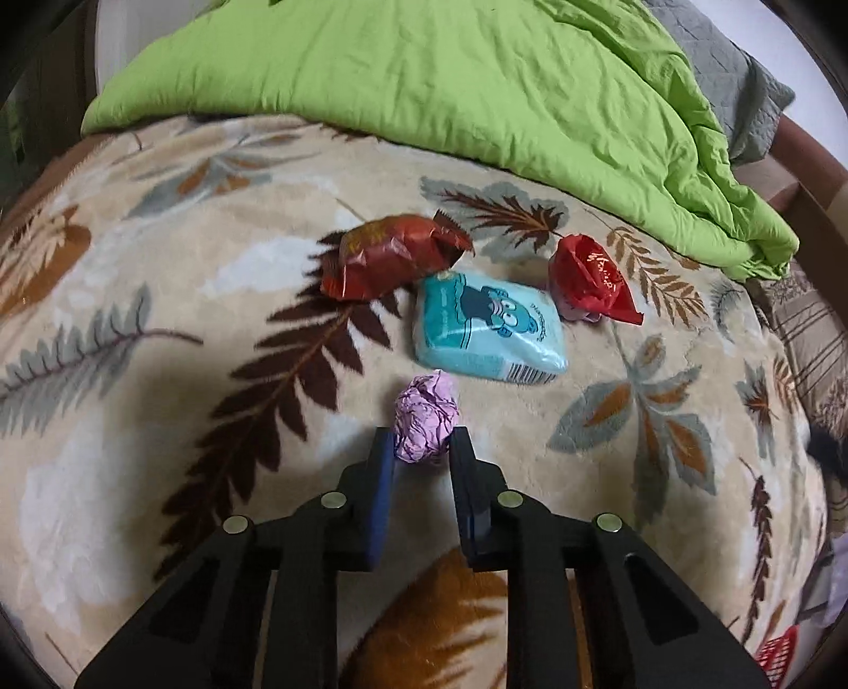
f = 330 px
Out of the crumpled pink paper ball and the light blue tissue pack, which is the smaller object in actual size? the crumpled pink paper ball
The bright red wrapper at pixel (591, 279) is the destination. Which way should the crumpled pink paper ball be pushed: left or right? right
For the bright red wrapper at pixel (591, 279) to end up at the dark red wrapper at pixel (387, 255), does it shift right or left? left
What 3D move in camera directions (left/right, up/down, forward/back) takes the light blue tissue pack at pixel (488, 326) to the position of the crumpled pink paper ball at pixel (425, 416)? 2.8 centimeters to the left, 3.5 centimeters down, 2.7 centimeters back
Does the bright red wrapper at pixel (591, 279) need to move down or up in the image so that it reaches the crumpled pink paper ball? down
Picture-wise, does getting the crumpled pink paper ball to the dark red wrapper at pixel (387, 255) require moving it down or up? up
